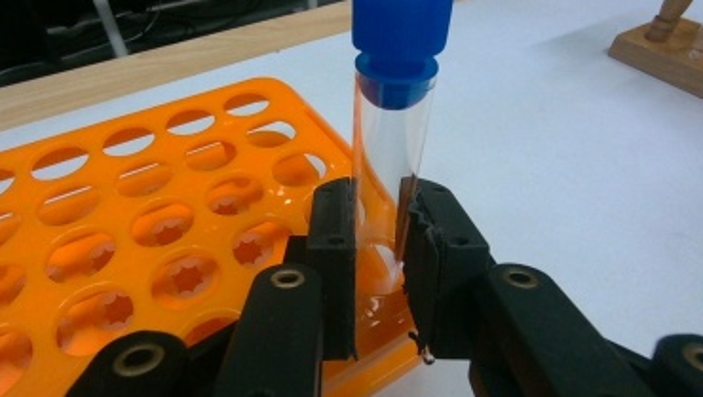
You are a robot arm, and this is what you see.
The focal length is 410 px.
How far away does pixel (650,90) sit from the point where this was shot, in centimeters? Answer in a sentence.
Along the camera's viewing axis, pixel (650,90) is 26.6 cm out.
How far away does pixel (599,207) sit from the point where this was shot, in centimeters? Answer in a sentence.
Along the camera's viewing axis, pixel (599,207) is 19.2 cm out.
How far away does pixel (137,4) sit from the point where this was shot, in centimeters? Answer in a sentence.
Along the camera's viewing axis, pixel (137,4) is 171.4 cm out.
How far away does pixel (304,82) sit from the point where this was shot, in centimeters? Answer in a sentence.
Along the camera's viewing axis, pixel (304,82) is 26.2 cm out.
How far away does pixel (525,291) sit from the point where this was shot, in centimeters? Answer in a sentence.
Along the camera's viewing axis, pixel (525,291) is 6.7 cm out.
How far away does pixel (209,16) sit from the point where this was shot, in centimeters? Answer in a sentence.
Along the camera's viewing axis, pixel (209,16) is 177.1 cm out.
